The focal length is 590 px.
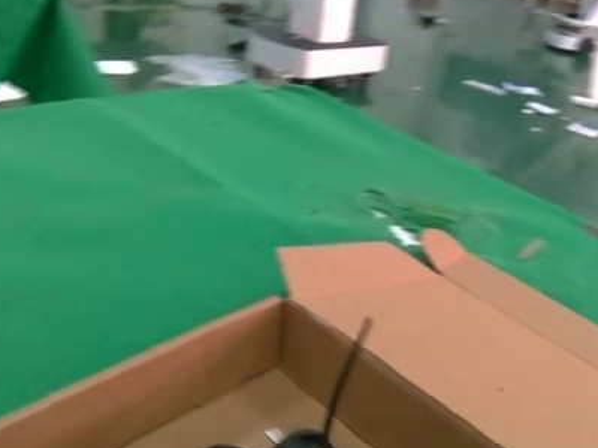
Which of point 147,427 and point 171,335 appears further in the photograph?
point 171,335

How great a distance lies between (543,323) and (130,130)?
462mm

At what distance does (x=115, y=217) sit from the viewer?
19.60 inches

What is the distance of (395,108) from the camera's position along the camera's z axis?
3087 mm

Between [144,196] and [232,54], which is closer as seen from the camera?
[144,196]

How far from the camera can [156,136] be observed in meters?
0.65

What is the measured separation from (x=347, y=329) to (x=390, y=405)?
4.8cm

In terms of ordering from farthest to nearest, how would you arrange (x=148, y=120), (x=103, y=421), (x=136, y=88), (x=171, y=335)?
(x=136, y=88) → (x=148, y=120) → (x=171, y=335) → (x=103, y=421)

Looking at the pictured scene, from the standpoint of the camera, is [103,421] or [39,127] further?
[39,127]

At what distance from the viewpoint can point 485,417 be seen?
0.28 meters

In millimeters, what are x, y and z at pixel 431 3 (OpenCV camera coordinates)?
(1218, -2032, 5309)

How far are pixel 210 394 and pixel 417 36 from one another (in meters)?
4.38

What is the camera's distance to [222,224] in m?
0.51

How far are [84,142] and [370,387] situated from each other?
42.6 cm

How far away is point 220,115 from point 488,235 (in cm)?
36.0

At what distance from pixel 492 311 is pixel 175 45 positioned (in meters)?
3.44

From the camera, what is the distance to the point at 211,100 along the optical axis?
2.516 ft

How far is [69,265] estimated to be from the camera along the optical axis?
17.18 inches

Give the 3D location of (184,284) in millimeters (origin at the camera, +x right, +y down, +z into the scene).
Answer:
(-81, 43, 430)

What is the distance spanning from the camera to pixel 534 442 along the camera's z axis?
27.3 centimetres

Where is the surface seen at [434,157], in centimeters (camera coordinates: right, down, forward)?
(16.3, -8.0, 69.2)

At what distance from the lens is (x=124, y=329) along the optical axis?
383mm

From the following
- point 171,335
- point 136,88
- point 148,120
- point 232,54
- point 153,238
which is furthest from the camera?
point 232,54
